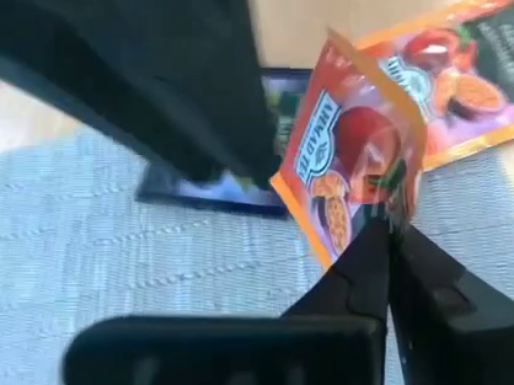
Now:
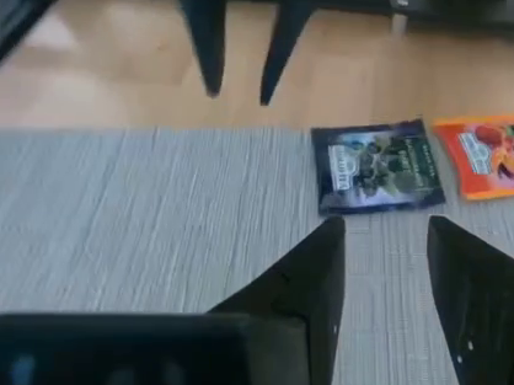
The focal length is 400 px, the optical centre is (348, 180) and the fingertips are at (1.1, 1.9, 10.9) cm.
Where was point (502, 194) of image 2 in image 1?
[453, 157]
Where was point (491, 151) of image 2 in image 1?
[433, 80]
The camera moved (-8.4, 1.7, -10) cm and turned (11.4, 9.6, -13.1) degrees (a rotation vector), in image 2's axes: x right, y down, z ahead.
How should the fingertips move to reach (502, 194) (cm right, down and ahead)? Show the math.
Match in image 1: (453, 157)
Lens distortion: small
Corrected for the turn = (453, 157) rotated by (-11.4, -9.6, 13.1) degrees = (378, 253)
Parallax in x = 378 - 502 = -124 px
Pixels from centre = 378 - 348 = 30 px
Depth = (focal length * move right - pixels from centre * move ahead) / parallax = (400 * (-8.4) - 30 * (-10)) / (-124) = (-3360 - (-300)) / (-124) = -3060 / (-124) = 24.7 cm
Right of the camera = (x - centre x) * depth / focal length = (502 - 348) * 24.7 / 400 = 9.5 cm
Down from the camera = (y - centre y) * depth / focal length = (194 - 180) * 24.7 / 400 = 0.9 cm
Offset = (right, down, depth) - fingertips = (9.5, 0.9, 24.7) - (1.1, 1.9, 10.9) = (8.4, -1.0, 13.8) cm
Between the fingers? no
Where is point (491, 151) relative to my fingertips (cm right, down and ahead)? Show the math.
Match in image 1: (433, 80)
Lens distortion: small
Corrected for the turn = (433, 80) rotated by (-11.4, -9.6, 13.1) degrees = (374, 176)
Parallax in x = 374 - 491 = -117 px
Pixels from centre = 374 - 348 = 26 px
Depth = (focal length * move right - pixels from centre * move ahead) / parallax = (400 * (-8.4) - 26 * (-10)) / (-117) = (-3360 - (-260)) / (-117) = -3100 / (-117) = 26.5 cm
Right of the camera = (x - centre x) * depth / focal length = (491 - 348) * 26.5 / 400 = 9.5 cm
Down from the camera = (y - centre y) * depth / focal length = (151 - 180) * 26.5 / 400 = -1.9 cm
Offset = (right, down, depth) - fingertips = (9.5, -1.9, 26.5) - (1.1, 1.9, 10.9) = (8.4, -3.8, 15.6) cm
Between the fingers? no
